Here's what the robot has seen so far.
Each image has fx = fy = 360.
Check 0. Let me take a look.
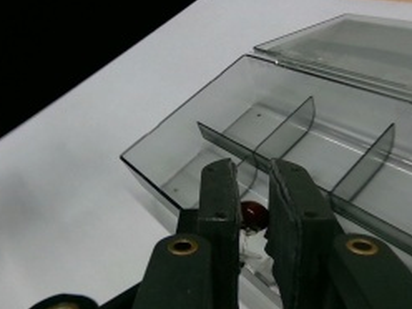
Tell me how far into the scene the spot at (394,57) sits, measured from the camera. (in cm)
The estimated depth of the spot at (394,57) from the camera is 25.6 centimeters.

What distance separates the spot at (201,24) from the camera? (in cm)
The photo places the spot at (201,24) at a depth of 44.2 centimeters.

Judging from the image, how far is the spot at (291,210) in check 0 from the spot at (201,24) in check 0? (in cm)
The spot at (291,210) in check 0 and the spot at (201,24) in check 0 sit about 40.0 centimeters from each other.

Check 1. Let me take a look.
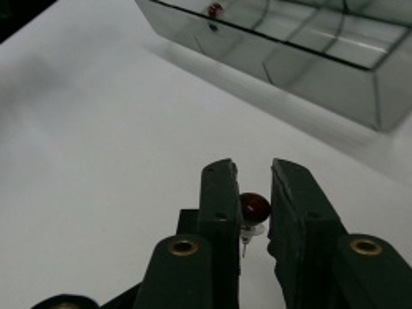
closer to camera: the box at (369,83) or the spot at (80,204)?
When the box at (369,83) and the spot at (80,204) are compared by distance to the camera, the closer is the box at (369,83).

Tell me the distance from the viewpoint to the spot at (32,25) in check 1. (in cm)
The spot at (32,25) in check 1 lies at roughly 42.2 centimeters from the camera.

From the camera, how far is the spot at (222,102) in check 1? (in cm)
In camera coordinates, the spot at (222,102) in check 1 has a depth of 21.0 centimeters.

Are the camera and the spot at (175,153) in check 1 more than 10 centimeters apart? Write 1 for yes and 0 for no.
1

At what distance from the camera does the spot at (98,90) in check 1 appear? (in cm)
The spot at (98,90) in check 1 lies at roughly 27.5 centimeters from the camera.

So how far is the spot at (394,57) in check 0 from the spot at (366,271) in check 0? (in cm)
Measured point to point, the spot at (394,57) in check 0 and the spot at (366,271) in check 0 are 24.0 centimeters apart.

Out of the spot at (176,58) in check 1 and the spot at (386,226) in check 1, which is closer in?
Comparing how far the spot at (176,58) in check 1 and the spot at (386,226) in check 1 are from the camera, the nearer is the spot at (386,226) in check 1.

